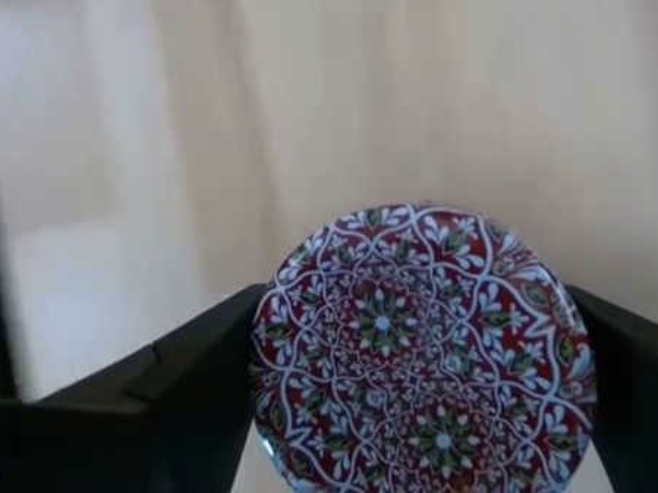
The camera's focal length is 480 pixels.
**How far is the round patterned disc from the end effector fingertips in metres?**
Looks like 0.032 m.

